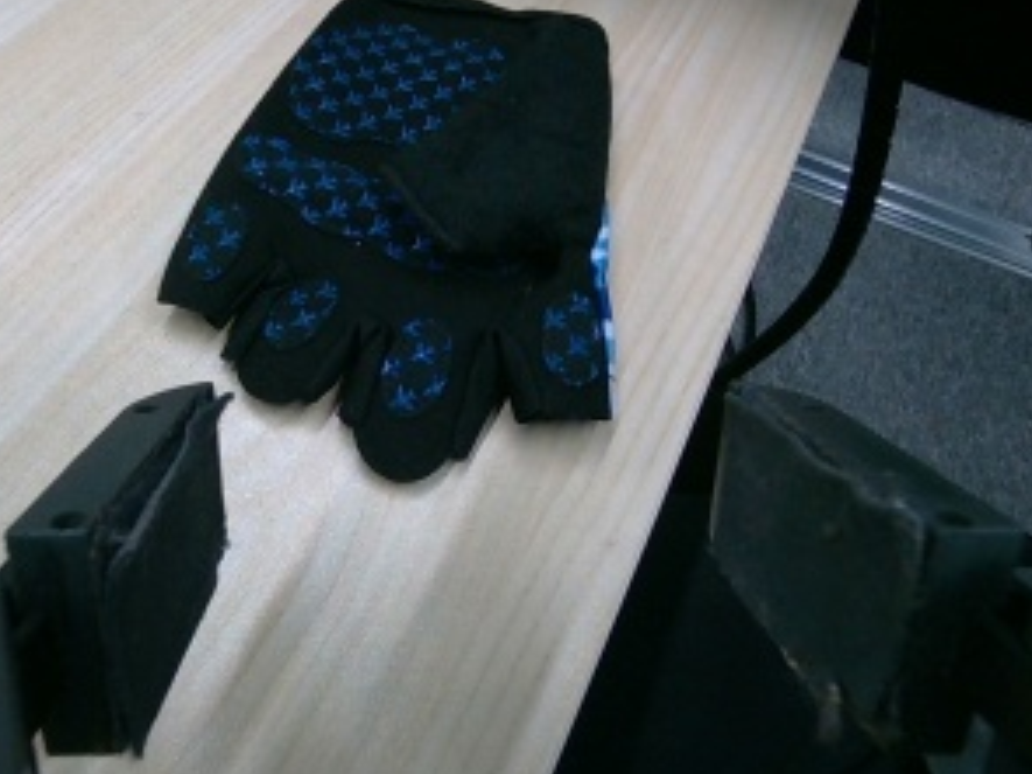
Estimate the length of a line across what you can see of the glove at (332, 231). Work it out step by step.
True span ≈ 8.5 cm
Edge pixels: (182, 233), (599, 228)
Span in the image = √((599 - 182)² + (233 - 228)²) = 417 px
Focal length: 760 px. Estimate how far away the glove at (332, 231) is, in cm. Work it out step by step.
Depth = focal length × true span / span in the image = 760 × 8.5 / 417 = 15.5 cm
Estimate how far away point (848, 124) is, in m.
1.258
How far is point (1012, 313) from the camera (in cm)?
107.4
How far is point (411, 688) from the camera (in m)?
0.122
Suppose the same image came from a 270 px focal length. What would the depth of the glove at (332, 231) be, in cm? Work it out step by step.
Depth = focal length × true span / span in the image = 270 × 8.5 / 417 = 5.5 cm
